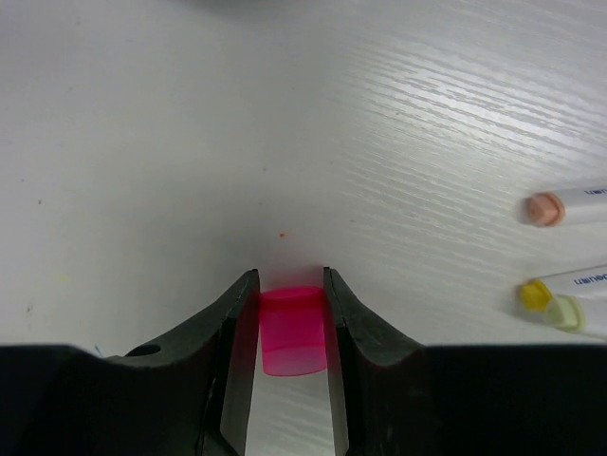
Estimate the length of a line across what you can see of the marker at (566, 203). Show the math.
True span ≈ 1.2 cm
Edge pixels: (565, 190), (569, 223)
Apparent span = √((569 - 565)² + (223 - 190)²) = 33 px
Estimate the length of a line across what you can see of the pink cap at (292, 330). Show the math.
True span ≈ 3.6 cm
Edge pixels: (291, 288), (294, 375)
Apparent span = √((294 - 291)² + (375 - 288)²) = 87 px
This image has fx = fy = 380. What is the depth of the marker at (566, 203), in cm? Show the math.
Depth = focal length × true span / apparent span = 380 × 1.2 / 33 = 13.8 cm
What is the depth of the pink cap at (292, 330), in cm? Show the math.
Depth = focal length × true span / apparent span = 380 × 3.6 / 87 = 15.7 cm
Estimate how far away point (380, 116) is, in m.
0.142
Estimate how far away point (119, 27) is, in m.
0.144
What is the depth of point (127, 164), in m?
0.152
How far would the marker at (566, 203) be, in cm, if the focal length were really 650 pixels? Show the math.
Depth = focal length × true span / apparent span = 650 × 1.2 / 33 = 23.6 cm
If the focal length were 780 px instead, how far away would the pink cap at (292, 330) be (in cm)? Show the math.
Depth = focal length × true span / apparent span = 780 × 3.6 / 87 = 32.3 cm
